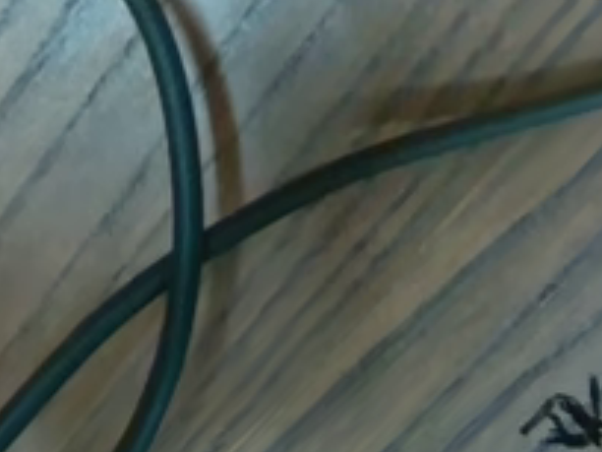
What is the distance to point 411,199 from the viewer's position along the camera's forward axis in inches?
5.71

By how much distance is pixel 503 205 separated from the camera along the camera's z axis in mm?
145

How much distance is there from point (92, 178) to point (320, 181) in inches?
1.36

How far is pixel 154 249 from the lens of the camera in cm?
14.7

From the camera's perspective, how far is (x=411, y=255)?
0.146 metres

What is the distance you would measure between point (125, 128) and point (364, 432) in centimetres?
5.8

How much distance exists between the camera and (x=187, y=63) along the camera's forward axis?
142 millimetres

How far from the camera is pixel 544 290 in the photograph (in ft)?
0.483

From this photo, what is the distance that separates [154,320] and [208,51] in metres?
0.042

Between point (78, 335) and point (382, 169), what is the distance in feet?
0.175

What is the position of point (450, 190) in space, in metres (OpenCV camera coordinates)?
(0.021, -0.005, 0.145)

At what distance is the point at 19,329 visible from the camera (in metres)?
0.149

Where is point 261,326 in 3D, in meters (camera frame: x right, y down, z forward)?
(-0.007, 0.015, 0.149)

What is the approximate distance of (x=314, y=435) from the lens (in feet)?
0.497

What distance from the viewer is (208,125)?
14.3 cm

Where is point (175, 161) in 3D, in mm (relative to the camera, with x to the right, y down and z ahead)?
(-19, -10, 143)

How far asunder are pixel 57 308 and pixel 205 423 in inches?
1.15

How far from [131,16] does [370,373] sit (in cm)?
6.5
